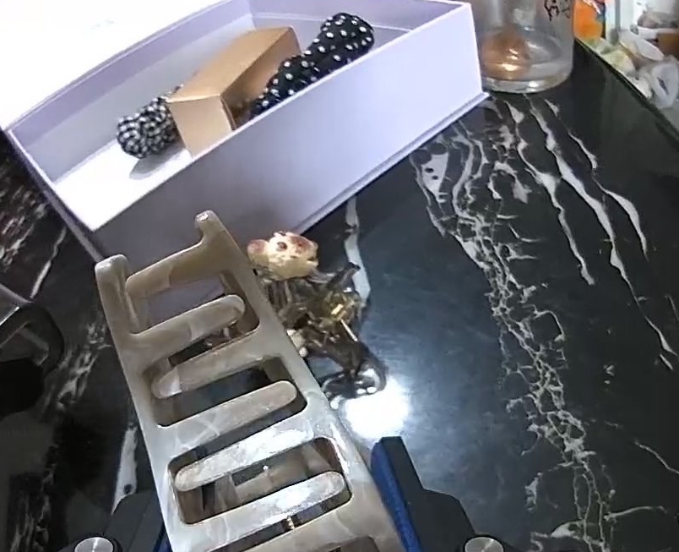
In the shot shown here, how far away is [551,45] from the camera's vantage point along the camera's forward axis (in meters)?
0.25

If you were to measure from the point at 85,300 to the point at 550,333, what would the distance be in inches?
8.21

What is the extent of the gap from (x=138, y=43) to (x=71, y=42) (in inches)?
2.34

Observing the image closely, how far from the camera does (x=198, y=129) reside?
0.863 feet

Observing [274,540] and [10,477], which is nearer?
[274,540]

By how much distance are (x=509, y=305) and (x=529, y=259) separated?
0.080 feet

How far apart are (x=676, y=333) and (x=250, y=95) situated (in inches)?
9.16

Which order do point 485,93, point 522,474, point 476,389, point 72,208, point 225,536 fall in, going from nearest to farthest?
1. point 225,536
2. point 522,474
3. point 476,389
4. point 72,208
5. point 485,93

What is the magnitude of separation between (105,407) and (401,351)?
116 millimetres

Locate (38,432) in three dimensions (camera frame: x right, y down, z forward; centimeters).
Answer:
(-12.4, 6.4, 18.2)

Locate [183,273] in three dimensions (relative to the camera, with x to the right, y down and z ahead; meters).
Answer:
(-0.037, -0.001, 0.119)

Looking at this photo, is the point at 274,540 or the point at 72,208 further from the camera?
the point at 72,208

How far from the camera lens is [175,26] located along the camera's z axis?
35.3 cm

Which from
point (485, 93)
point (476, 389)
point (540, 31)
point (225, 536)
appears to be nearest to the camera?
point (225, 536)

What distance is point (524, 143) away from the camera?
0.24m

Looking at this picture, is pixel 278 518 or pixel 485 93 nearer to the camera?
pixel 278 518

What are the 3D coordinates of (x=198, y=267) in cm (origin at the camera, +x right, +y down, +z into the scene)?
(-3.3, -0.2, 12.0)

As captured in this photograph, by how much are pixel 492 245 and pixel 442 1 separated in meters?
0.15

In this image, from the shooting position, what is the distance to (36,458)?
172 millimetres

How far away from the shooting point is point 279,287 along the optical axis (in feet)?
0.57

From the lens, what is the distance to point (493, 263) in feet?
0.63

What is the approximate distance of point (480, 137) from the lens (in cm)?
25.3

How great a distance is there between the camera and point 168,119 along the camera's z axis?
0.979 feet
